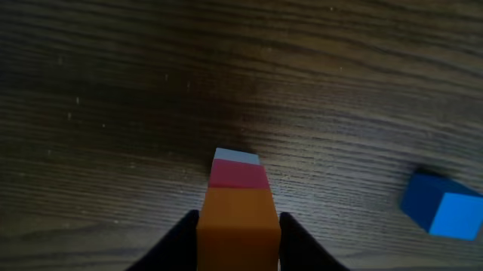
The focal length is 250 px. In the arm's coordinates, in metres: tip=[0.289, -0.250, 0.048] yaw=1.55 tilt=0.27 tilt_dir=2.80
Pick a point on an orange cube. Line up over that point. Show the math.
Orange cube: at (238, 237)
Where the gripper would land: (236, 226)
Error right in the image ≈ 0.000 m
Error up in the image ≈ 0.007 m (as if seen from straight overhead; perspective puts the point's pixel below the landing spot)
Image right, in the arm's axes = (cos(yaw), sin(yaw)) = (cos(1.55), sin(1.55)) = (0.021, 1.000)
Image up, in the arm's axes = (-sin(yaw), cos(yaw)) = (-1.000, 0.021)
Move = error right × image right + error up × image up = 0.000 × (0.021, 1.000) + 0.007 × (-1.000, 0.021) = (-0.007, 0.000) m
New position = tip + move = (0.289, -0.250) + (-0.007, 0.000) = (0.282, -0.250) m
Distance to move = √((-0.007)² + 0.000²) = 0.007 m
Lined up to begin with (within 0.02 m)? 0.007 < 0.02, so yes
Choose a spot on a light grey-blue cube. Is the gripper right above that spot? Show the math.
Light grey-blue cube: at (237, 156)
Where the gripper would land: (236, 226)
Error right in the image ≈ 0.002 m
Error up in the image ≈ 0.014 m
Image right, in the arm's axes = (cos(yaw), sin(yaw)) = (cos(1.55), sin(1.55)) = (0.021, 1.000)
Image up, in the arm's axes = (-sin(yaw), cos(yaw)) = (-1.000, 0.021)
Move = error right × image right + error up × image up = 0.002 × (0.021, 1.000) + 0.014 × (-1.000, 0.021) = (-0.014, 0.002) m
New position = tip + move = (0.289, -0.250) + (-0.014, 0.002) = (0.275, -0.248) m
Distance to move = √((-0.014)² + 0.002²) = 0.014 m
Lined up (within 0.02 m)? 0.014 < 0.02, so yes
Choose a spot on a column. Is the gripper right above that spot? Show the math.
Column: at (239, 218)
Where the gripper would land: (236, 226)
Error right in the image ≈ 0.001 m
Error up in the image ≈ 0.010 m
Image right, in the arm's axes = (cos(yaw), sin(yaw)) = (cos(1.55), sin(1.55)) = (0.021, 1.000)
Image up, in the arm's axes = (-sin(yaw), cos(yaw)) = (-1.000, 0.021)
Move = error right × image right + error up × image up = 0.001 × (0.021, 1.000) + 0.010 × (-1.000, 0.021) = (-0.010, 0.001) m
New position = tip + move = (0.289, -0.250) + (-0.010, 0.001) = (0.279, -0.249) m
Distance to move = √((-0.010)² + 0.001²) = 0.010 m
Lined up (within 0.02 m)? 0.010 < 0.02, so yes
